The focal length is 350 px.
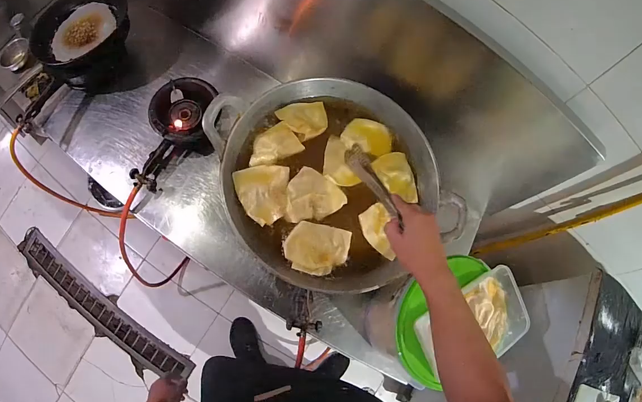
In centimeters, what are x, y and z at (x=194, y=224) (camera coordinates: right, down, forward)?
(-32.2, 6.2, 84.7)

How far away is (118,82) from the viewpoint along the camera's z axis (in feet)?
2.91

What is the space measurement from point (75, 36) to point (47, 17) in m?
0.28

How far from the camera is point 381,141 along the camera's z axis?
2.576 ft

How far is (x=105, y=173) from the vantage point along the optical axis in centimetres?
82.2

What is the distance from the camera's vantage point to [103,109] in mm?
874

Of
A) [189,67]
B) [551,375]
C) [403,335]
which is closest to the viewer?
[403,335]

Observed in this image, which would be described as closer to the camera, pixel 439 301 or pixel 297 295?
pixel 439 301

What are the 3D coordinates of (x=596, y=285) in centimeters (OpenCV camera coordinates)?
(82.9, 26.5, 77.3)

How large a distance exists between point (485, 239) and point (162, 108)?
117.8 centimetres

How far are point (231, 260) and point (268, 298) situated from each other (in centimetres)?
13.5

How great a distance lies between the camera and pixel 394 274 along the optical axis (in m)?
0.68

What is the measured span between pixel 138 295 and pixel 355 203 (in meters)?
1.18

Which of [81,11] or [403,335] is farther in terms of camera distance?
[81,11]

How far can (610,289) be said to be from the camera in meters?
0.77

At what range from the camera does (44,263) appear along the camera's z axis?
4.321 ft

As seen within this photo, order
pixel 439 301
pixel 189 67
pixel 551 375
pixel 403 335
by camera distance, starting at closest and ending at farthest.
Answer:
pixel 439 301 → pixel 403 335 → pixel 551 375 → pixel 189 67

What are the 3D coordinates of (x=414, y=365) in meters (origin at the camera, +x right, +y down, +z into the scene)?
(0.187, 0.330, 0.621)

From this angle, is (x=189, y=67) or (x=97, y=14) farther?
(x=189, y=67)

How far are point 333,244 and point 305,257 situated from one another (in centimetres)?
6.3

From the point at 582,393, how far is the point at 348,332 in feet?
2.36

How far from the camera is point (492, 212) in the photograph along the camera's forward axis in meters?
1.06

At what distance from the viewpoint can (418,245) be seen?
0.52 meters
